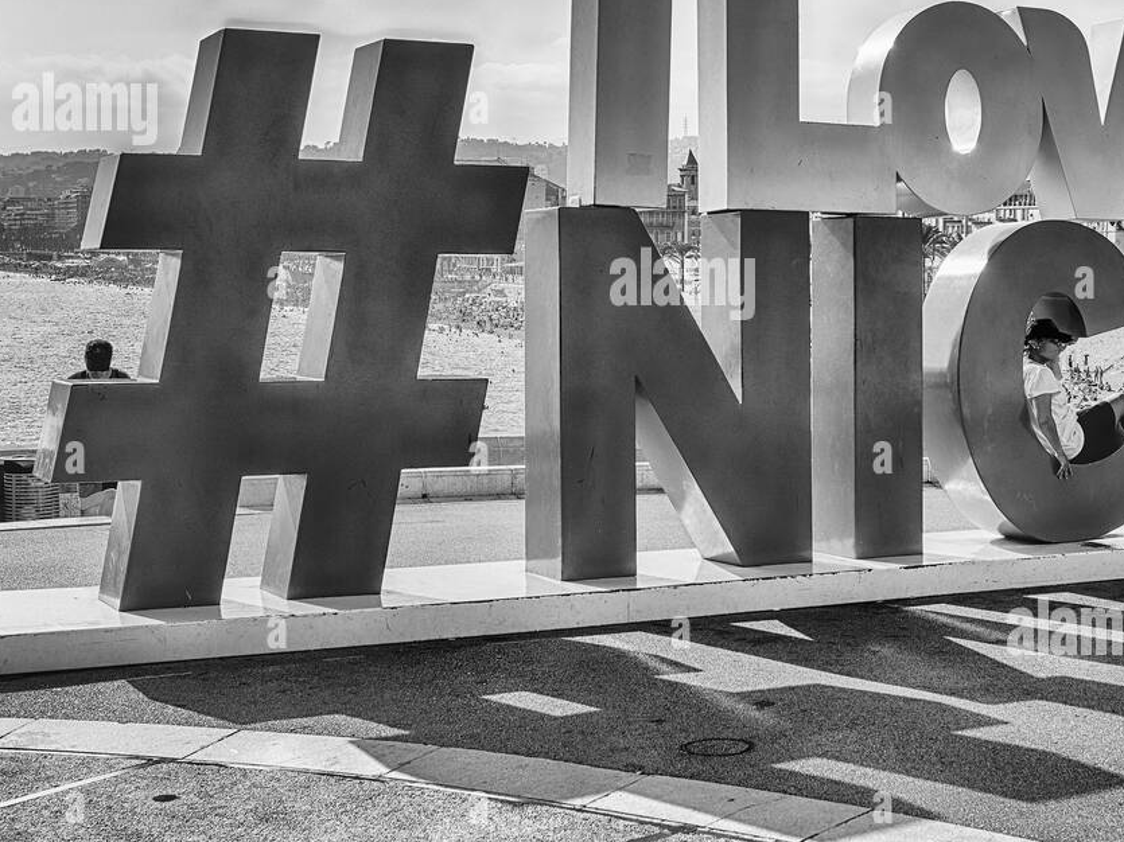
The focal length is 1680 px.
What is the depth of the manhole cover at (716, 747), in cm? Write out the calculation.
Edges: (679, 747), (754, 747)
True span ≈ 32.8 cm
Span in the image = 754 - 679 = 75 px
Depth = focal length × true span / span in the image = 1680 × 32.8 / 75 = 734.7 cm
